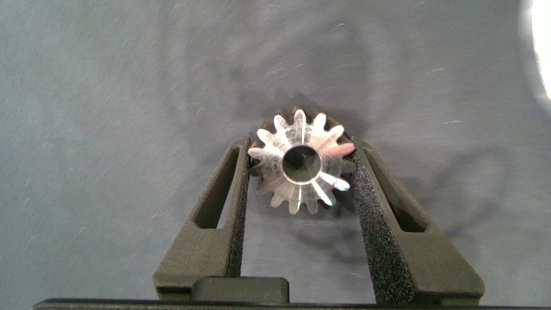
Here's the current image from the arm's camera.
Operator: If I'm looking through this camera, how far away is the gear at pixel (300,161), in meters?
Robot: About 0.124 m.
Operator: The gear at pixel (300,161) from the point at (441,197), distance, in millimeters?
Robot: About 75 mm.
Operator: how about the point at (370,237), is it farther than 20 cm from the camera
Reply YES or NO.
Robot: NO.
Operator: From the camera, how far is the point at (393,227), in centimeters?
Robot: About 7.7 cm.
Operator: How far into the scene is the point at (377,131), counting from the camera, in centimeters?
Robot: About 13.0 cm.
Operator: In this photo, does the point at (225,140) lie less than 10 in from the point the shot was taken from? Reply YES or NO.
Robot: YES.
